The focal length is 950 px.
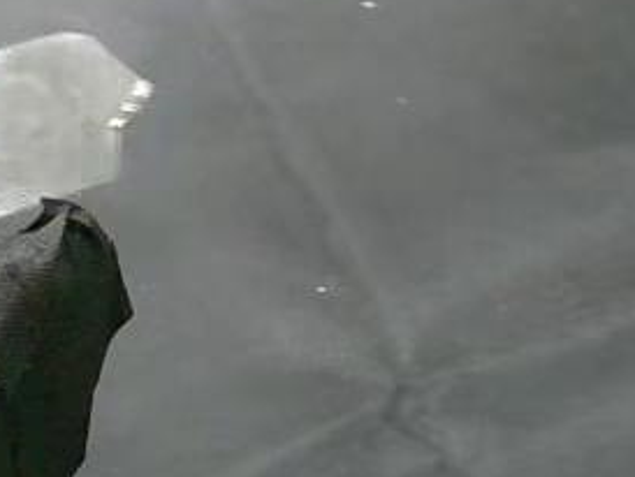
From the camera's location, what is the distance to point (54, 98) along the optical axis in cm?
23.7

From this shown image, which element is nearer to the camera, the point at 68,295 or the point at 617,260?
the point at 68,295

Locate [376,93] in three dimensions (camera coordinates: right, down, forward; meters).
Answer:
(0.014, -0.033, 0.220)

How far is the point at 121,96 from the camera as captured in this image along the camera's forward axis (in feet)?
0.767

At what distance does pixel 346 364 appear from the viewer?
0.577 ft

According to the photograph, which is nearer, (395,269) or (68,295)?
(68,295)

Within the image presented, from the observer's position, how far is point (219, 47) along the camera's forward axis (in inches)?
9.45

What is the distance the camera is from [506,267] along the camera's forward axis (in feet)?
0.598

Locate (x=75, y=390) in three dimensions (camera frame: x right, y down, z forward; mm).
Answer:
(-23, 14, 92)

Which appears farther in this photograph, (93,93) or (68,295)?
(93,93)

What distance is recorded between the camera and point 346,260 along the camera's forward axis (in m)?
0.191

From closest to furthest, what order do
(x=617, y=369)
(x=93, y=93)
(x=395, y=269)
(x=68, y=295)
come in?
(x=68, y=295) < (x=617, y=369) < (x=395, y=269) < (x=93, y=93)

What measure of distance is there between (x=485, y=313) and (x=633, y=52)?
7.8cm

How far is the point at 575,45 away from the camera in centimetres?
21.8

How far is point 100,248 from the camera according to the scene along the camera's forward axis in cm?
9.9

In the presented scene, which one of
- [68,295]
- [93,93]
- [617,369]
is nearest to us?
[68,295]

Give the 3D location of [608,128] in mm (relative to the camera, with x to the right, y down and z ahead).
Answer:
(61, -23, 200)

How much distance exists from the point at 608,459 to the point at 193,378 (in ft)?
0.243

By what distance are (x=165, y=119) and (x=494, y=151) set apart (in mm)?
77

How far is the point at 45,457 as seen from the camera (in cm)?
8.5

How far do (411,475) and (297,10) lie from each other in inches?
5.11

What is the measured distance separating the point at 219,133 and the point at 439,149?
0.051 m
